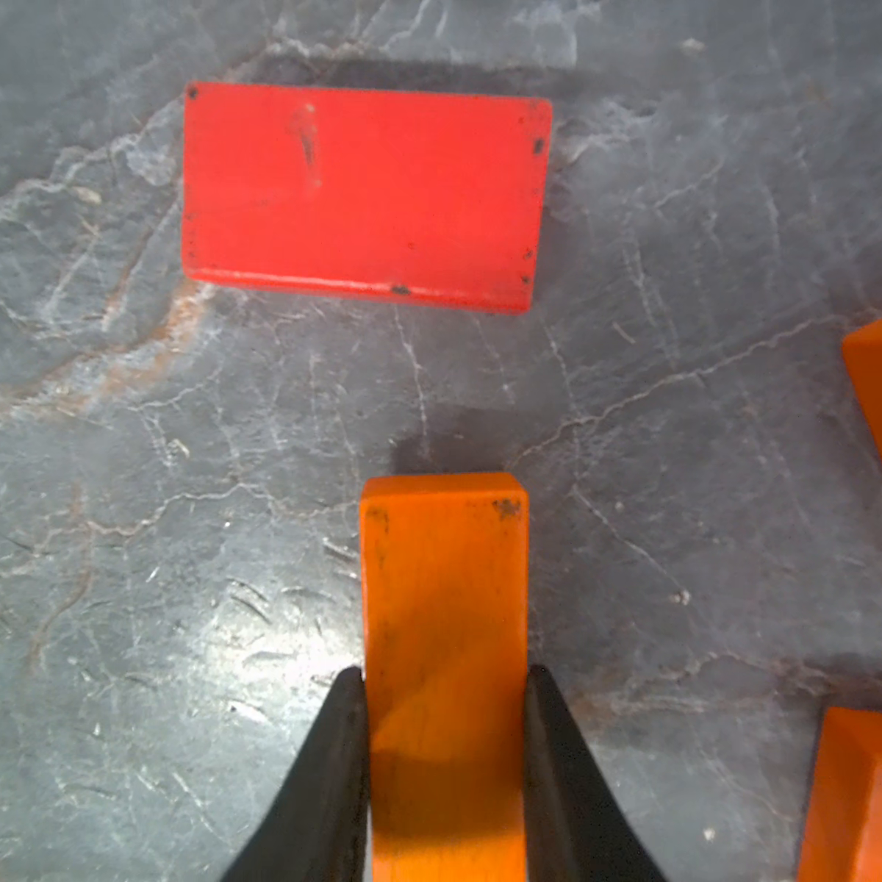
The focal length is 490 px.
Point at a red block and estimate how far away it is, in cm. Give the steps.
Pixel: (350, 191)
Edges: (184, 189), (542, 206)
Apparent size = √((542 − 184)² + (206 − 189)²) = 358 px
Real size ≈ 6.1 cm
Distance = focal length × real size / apparent size = 490 × 6.1 / 358 = 8.3 cm
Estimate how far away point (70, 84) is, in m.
0.101
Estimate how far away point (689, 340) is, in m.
0.094
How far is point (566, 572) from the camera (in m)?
0.102
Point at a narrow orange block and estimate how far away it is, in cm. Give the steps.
Pixel: (443, 540)
Edges: (365, 678), (525, 678)
Apparent size = 525 − 365 = 160 px
Real size ≈ 2.8 cm
Distance = focal length × real size / apparent size = 490 × 2.8 / 160 = 8.6 cm
